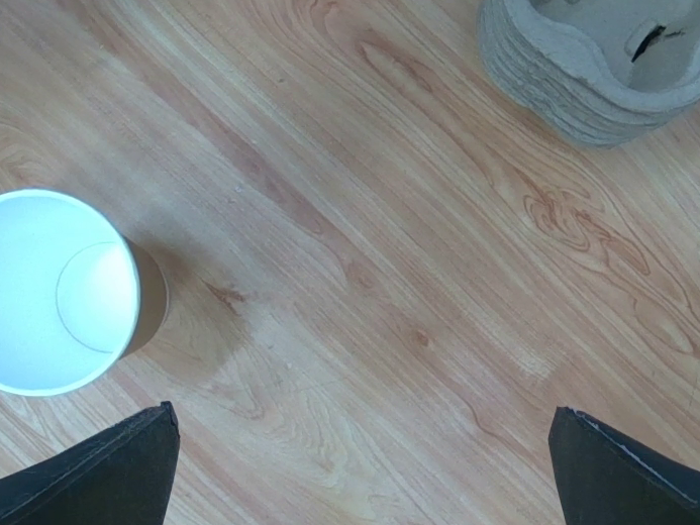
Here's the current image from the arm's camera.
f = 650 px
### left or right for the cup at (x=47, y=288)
It's left for the cup at (x=47, y=288).

